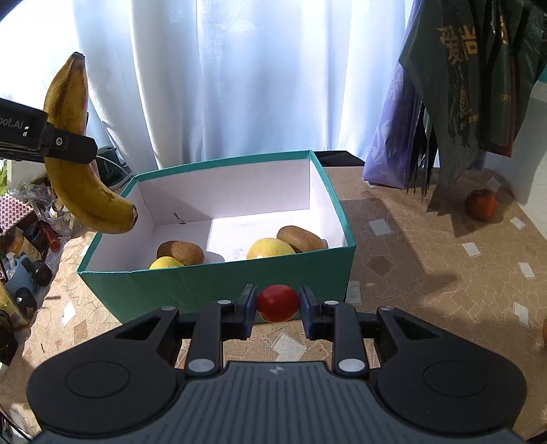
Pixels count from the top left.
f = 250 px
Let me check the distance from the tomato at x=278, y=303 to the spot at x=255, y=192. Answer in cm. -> Estimated: 30.1 cm.
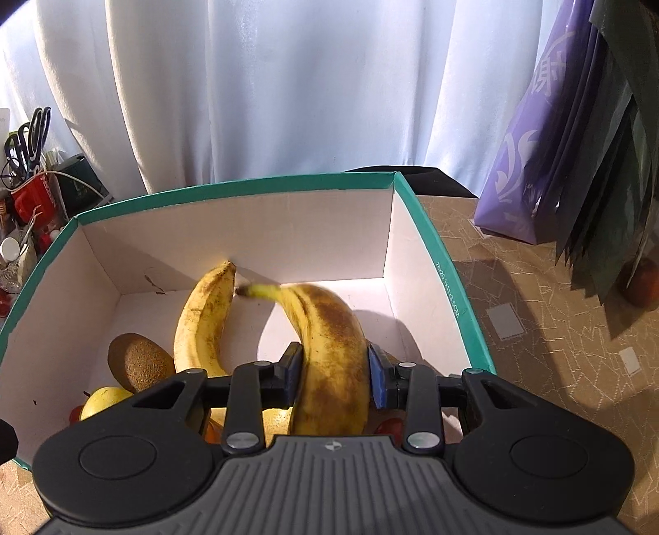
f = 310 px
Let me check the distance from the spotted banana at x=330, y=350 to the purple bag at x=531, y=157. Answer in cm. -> Estimated: 26.3 cm.
